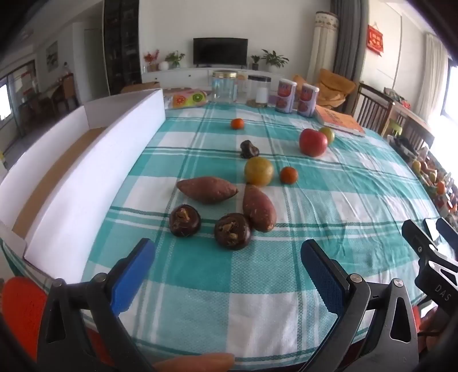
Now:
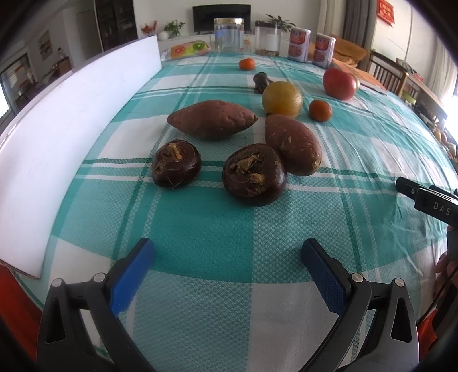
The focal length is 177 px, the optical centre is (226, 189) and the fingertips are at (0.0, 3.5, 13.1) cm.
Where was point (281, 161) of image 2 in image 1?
[248, 225]
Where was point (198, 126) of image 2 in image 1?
[199, 196]
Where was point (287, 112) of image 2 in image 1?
[260, 183]
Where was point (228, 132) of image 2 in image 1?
[219, 200]
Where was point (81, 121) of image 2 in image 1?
[109, 176]
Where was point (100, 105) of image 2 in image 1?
[121, 161]
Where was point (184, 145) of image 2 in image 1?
[190, 210]
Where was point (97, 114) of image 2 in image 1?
[118, 168]
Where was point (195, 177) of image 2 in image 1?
[197, 231]
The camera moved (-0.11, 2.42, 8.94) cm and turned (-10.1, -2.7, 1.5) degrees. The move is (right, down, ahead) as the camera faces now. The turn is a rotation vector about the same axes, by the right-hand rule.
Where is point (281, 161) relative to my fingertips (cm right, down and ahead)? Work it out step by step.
Match in image 1: (248, 225)
Lens distortion: small
With the camera's turn undone = (248, 225) rotated by (10.1, 2.7, -1.5) degrees = (257, 193)
Disparity in y = 193 - 161 = 32 px
Pixels from centre = 193 - 189 = 4 px
Depth = (focal length × move down - pixels from centre × move ahead) / disparity = (177 × 2.42 - 4 × 8.94) / 32 = (428.34 - 35.76) / 32 = 392.58 / 32 = 12.3 cm
Right of the camera = (x - centre x) × depth / focal length = (281 - 226) × 12.3 / 177 = 3.8 cm
Down from the camera = (y - centre y) × depth / focal length = (161 - 189) × 12.3 / 177 = -1.9 cm
Offset = (right, down, depth) - fingertips = (3.8, -1.9, 12.3) - (0.0, 3.5, 13.1) = (3.8, -5.4, -0.8) cm
Between the fingers? no
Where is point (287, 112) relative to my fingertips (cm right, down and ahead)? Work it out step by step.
Match in image 1: (260, 183)
Lens distortion: too large to triangulate
Estimated depth ≈ 17.0 cm
Right of the camera ≈ 6.6 cm
Down from the camera ≈ -8.3 cm
Offset = (right, down, depth) - fingertips = (6.6, -8.3, 17.0) - (0.0, 3.5, 13.1) = (6.6, -11.8, 3.9) cm
Between the fingers? no
